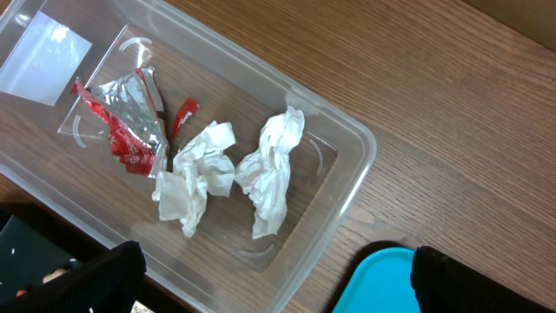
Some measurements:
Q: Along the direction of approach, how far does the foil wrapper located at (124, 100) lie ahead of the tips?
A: 234 mm
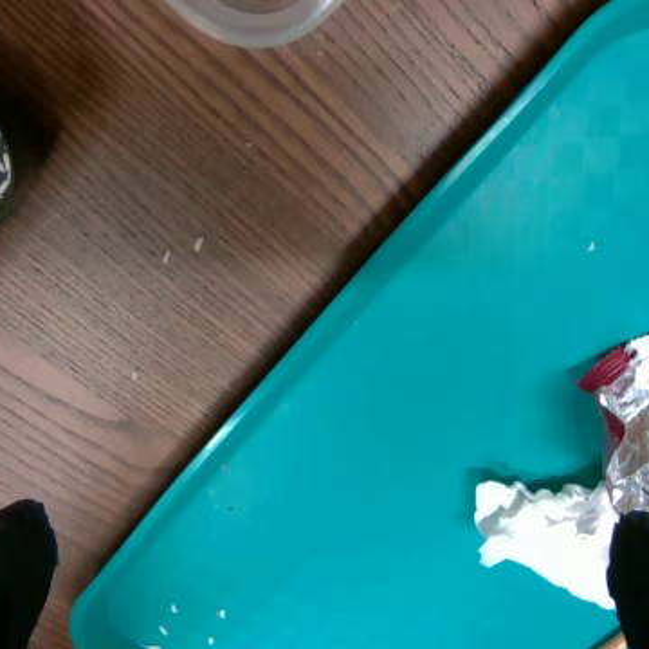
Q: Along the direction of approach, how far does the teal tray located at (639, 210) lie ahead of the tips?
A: 153 mm
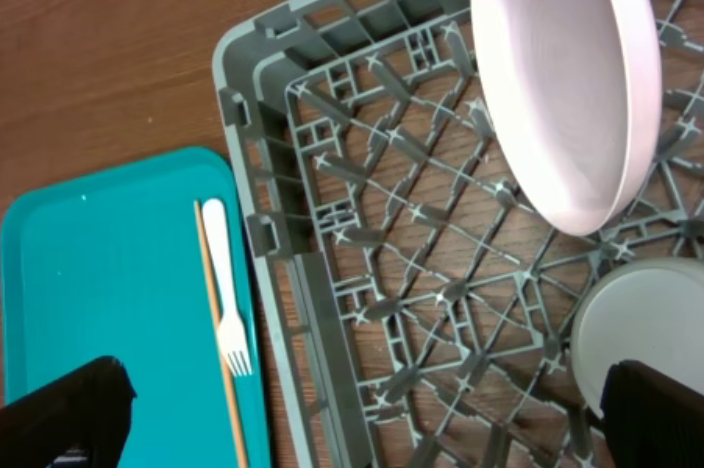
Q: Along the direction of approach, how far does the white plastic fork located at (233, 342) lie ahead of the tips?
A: 274 mm
